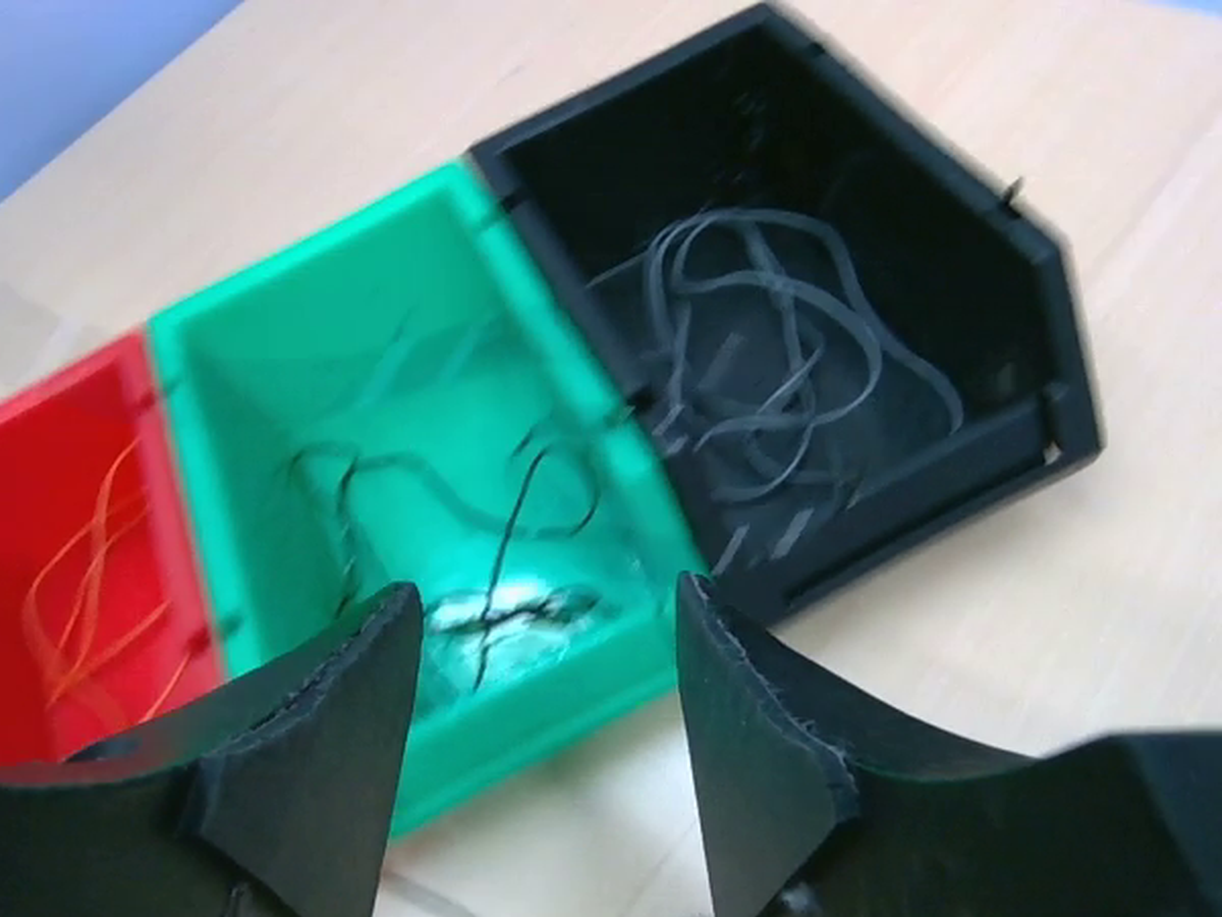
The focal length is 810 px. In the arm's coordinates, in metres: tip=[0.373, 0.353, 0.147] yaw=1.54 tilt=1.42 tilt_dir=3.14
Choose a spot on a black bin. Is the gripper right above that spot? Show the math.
Black bin: at (744, 127)
Where the gripper would land: (639, 749)
Error right in the image ≈ 0.059 m
Error up in the image ≈ 0.210 m
Image right, in the arm's axes = (cos(yaw), sin(yaw)) = (cos(1.54), sin(1.54)) = (0.031, 1.000)
Image up, in the arm's axes = (-sin(yaw), cos(yaw)) = (-1.000, 0.031)
Move = error right × image right + error up × image up = 0.059 × (0.031, 1.000) + 0.210 × (-1.000, 0.031) = (-0.208, 0.066) m
New position = tip + move = (0.373, 0.353) + (-0.208, 0.066) = (0.165, 0.419) m
Distance to move = √((-0.208)² + 0.066²) = 0.218 m
Lined up (within 0.02 m)? 0.218 ≥ 0.02, so no
